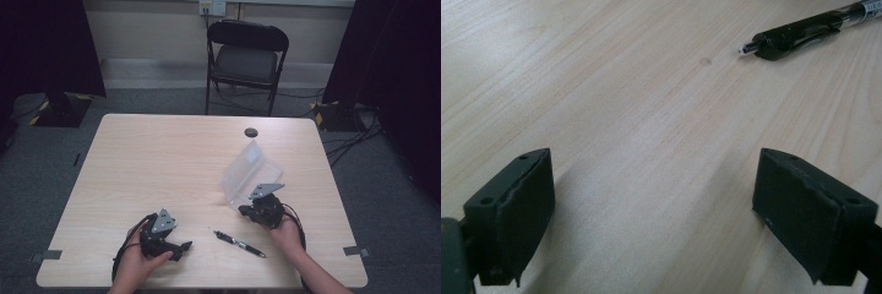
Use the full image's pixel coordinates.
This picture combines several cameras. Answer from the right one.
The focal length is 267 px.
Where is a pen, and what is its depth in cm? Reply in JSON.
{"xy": [811, 27], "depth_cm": 14.0}
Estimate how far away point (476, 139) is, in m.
0.117
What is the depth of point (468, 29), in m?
0.153
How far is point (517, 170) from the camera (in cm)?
7.5
